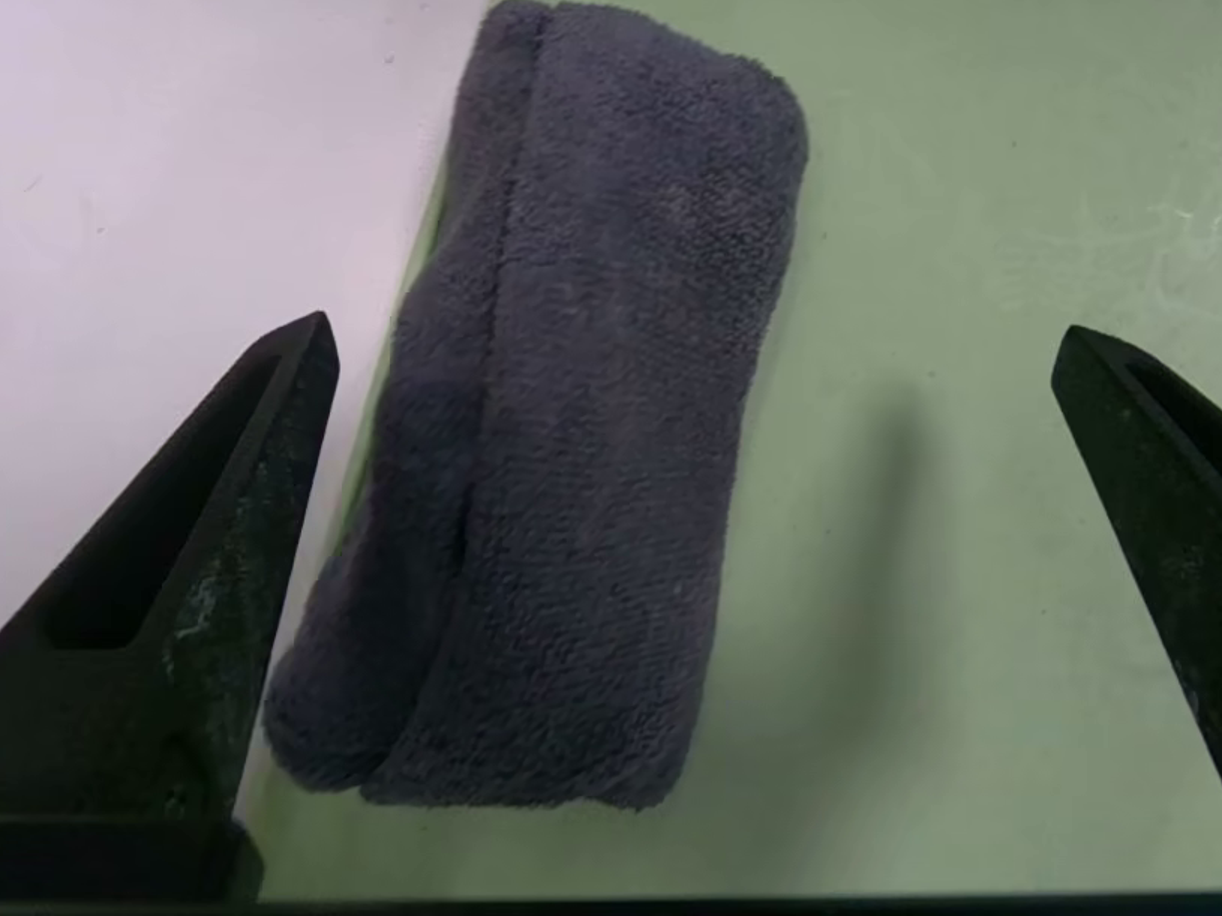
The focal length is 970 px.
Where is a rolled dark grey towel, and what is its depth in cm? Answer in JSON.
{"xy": [587, 407], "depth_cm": 12.7}
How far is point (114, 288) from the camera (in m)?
0.202
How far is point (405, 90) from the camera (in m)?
0.189
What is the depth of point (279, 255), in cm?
19.5
